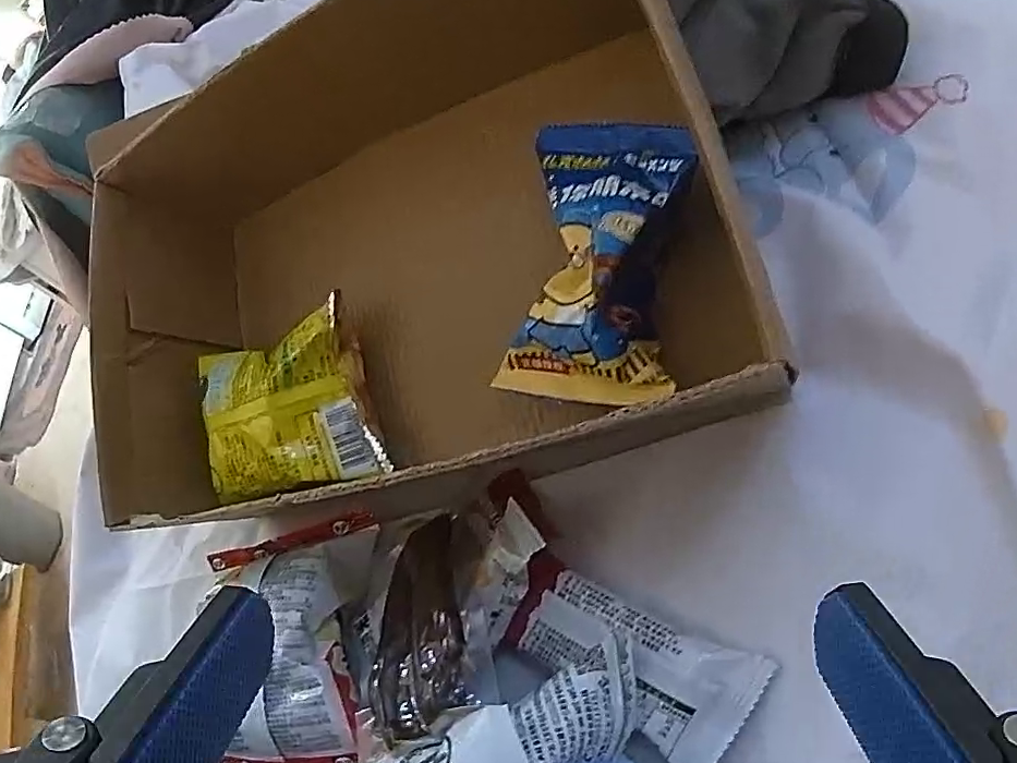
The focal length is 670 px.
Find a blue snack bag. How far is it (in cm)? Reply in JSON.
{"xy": [602, 266], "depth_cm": 22.2}
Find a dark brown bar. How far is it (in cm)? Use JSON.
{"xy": [416, 636], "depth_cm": 20.7}
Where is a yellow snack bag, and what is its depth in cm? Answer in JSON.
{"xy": [282, 407], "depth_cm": 28.2}
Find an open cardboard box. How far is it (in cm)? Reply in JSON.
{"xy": [712, 135], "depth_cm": 16.4}
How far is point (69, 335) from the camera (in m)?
2.00
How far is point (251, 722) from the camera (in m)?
0.22
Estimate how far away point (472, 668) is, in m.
0.18
